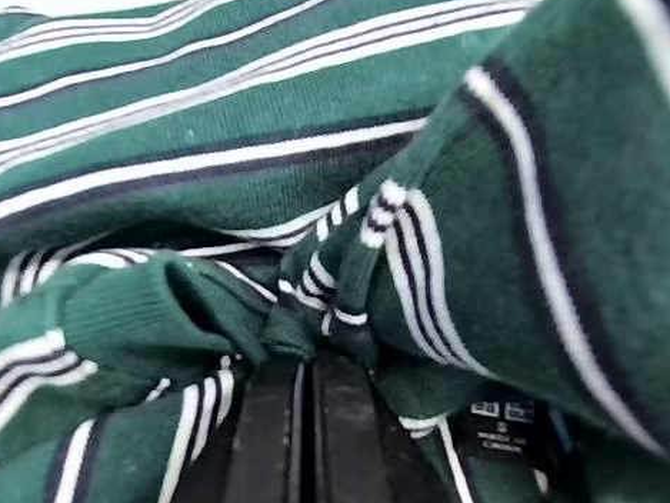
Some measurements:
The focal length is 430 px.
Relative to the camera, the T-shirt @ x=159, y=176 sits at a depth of ninety-one millimetres.
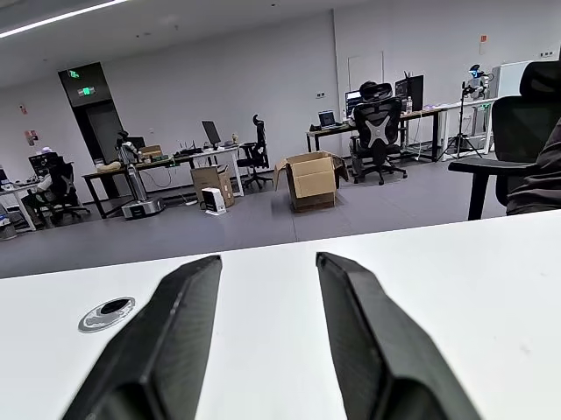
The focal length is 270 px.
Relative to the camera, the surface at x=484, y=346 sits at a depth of one hundred eighty-eight millimetres.
